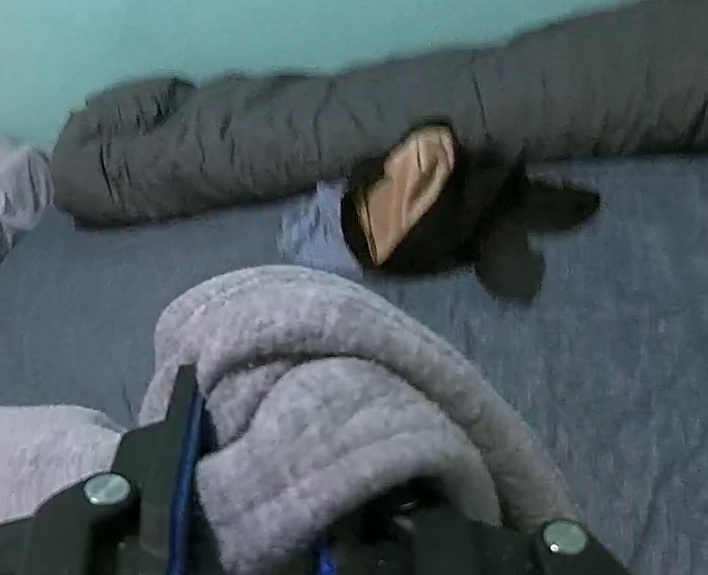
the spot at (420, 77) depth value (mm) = 1020
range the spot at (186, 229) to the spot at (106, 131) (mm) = 313
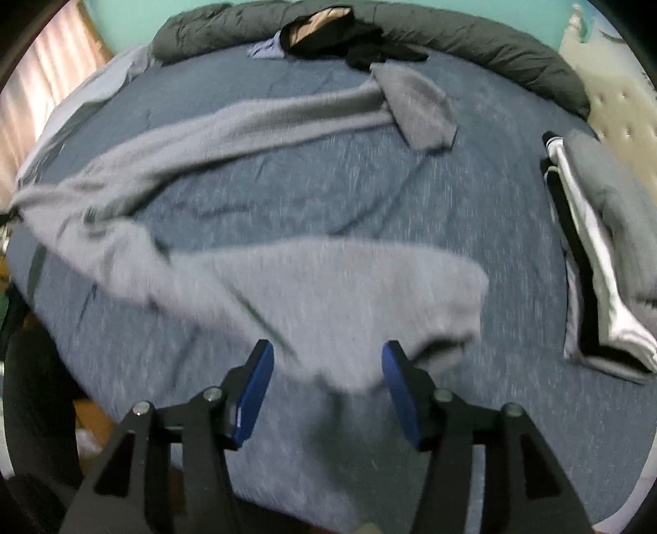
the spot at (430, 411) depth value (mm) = 70
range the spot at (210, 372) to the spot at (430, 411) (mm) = 216
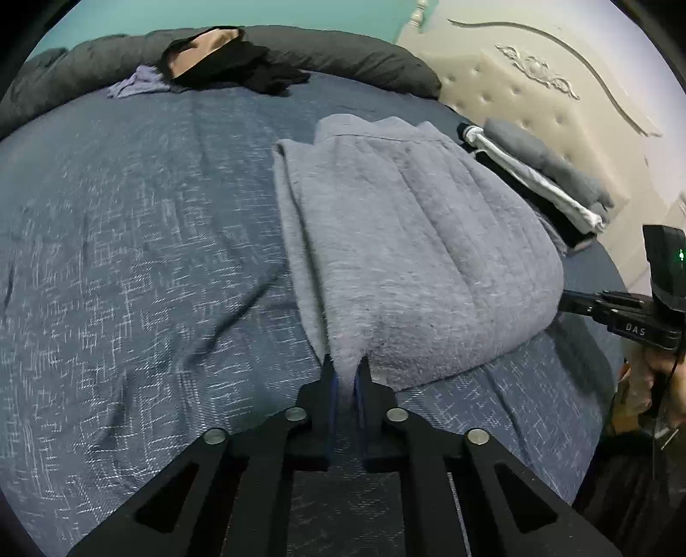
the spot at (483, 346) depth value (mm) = 151
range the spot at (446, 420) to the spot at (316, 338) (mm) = 96
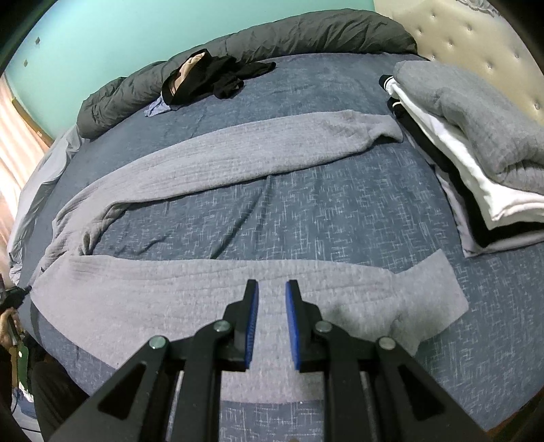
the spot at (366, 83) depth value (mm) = 409
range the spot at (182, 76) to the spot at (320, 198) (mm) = 674
